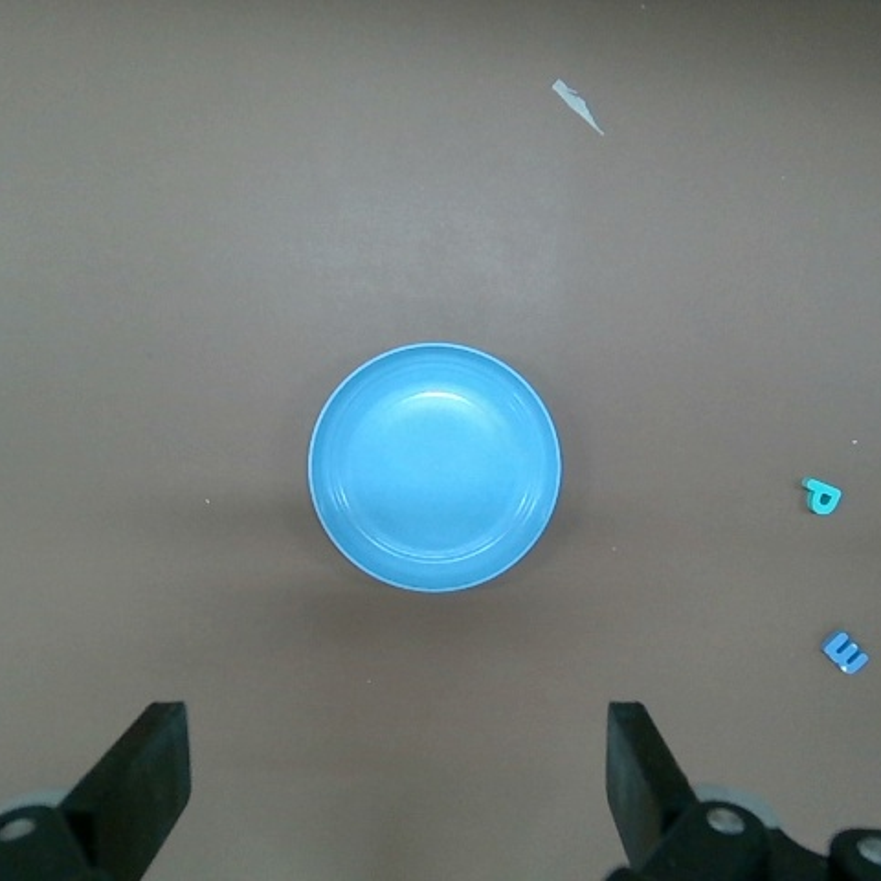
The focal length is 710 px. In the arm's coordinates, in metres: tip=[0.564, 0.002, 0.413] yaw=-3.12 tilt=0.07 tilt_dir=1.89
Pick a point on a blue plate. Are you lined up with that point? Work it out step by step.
Blue plate: at (432, 454)
Where the gripper would land: (421, 447)
Error right in the picture ~ 0.008 m
Error up in the picture ~ -0.005 m
Picture right, in the arm's axes = (cos(yaw), sin(yaw)) = (cos(-3.12), sin(-3.12)) = (-1.000, -0.022)
Picture up, in the arm's axes = (-sin(yaw), cos(yaw)) = (0.022, -1.000)
Move = error right * picture right + error up * picture up = 0.008 * (-1.000, -0.022) + (-0.005) * (0.022, -1.000) = (-0.008, 0.005) m
Target = tip + move = (0.564, 0.002) + (-0.008, 0.005) = (0.556, 0.007) m
Length of the move = sqrt((-0.008)**2 + 0.005**2) = 0.009 m
Lined up (within 0.02 m)? 0.009 < 0.02, so yes
